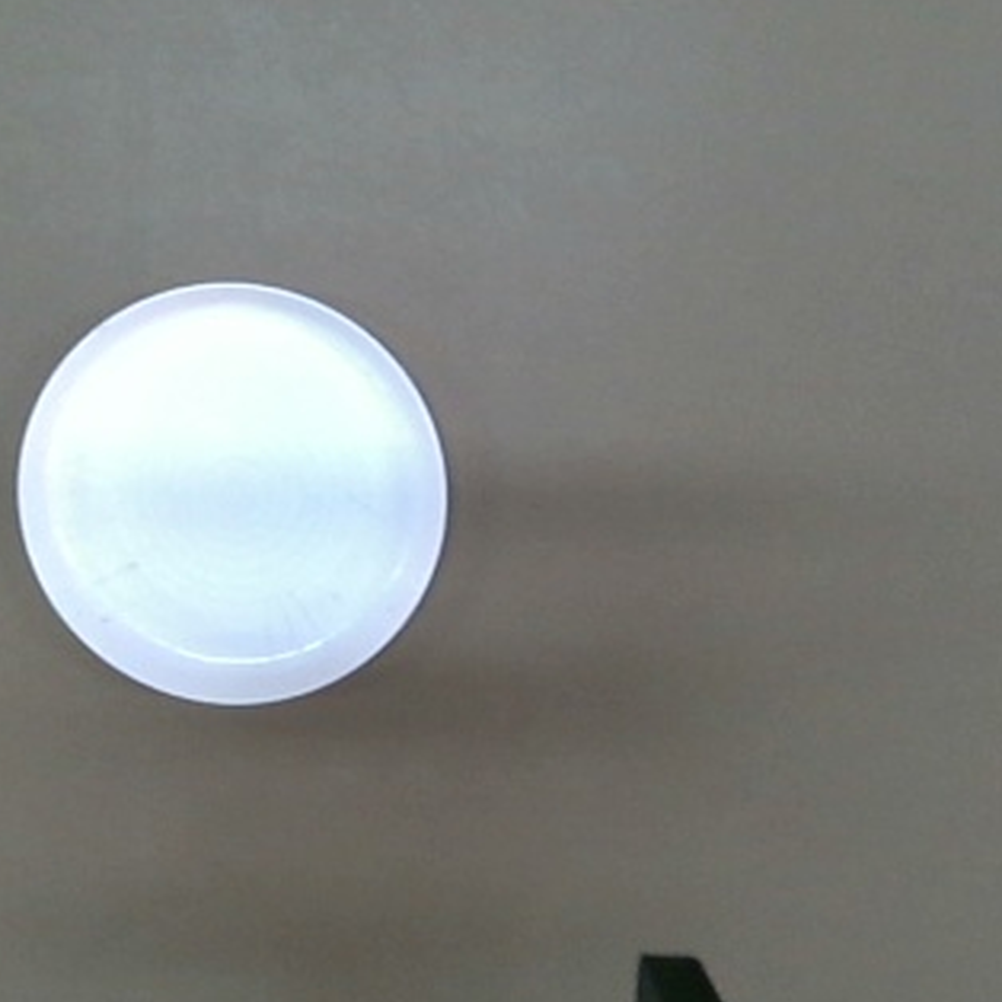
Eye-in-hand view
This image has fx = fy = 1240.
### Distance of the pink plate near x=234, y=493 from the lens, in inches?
21.5

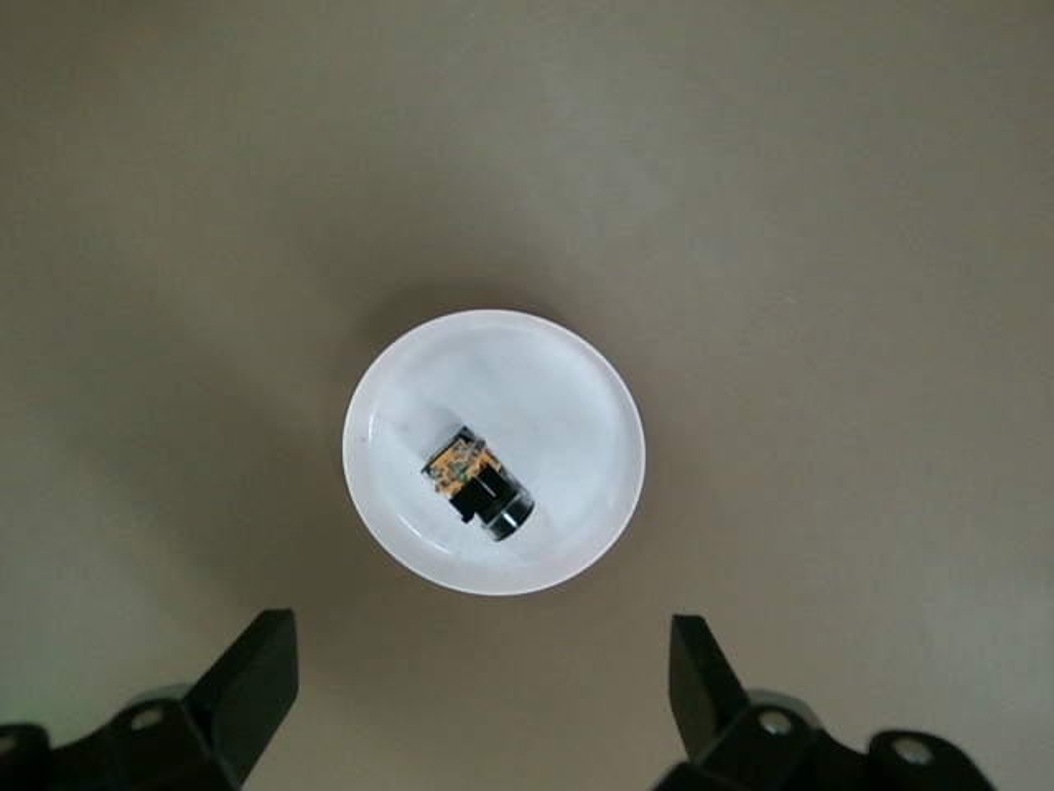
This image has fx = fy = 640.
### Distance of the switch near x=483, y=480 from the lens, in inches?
14.9

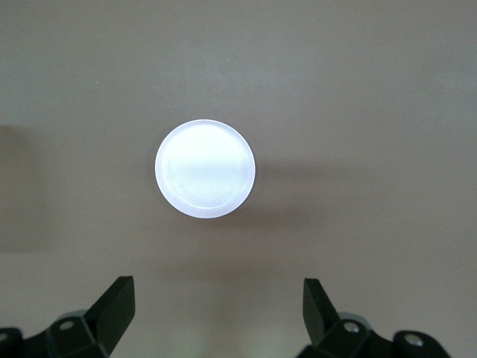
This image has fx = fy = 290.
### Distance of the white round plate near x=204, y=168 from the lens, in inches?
21.4

